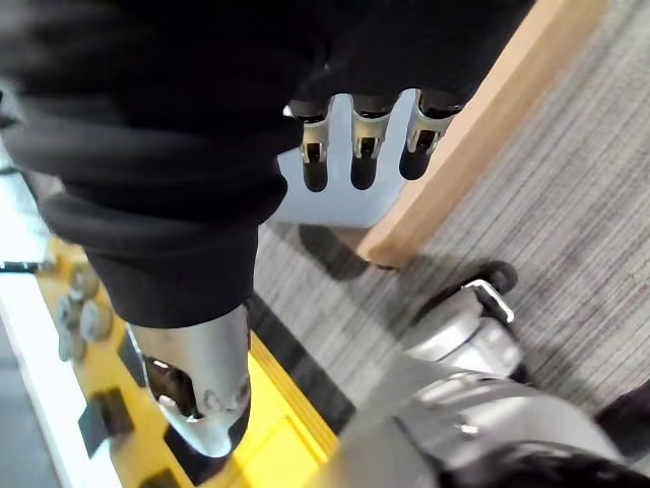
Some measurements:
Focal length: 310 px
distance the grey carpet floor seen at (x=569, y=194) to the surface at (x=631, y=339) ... 24 centimetres
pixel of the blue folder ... Blue folder not visible
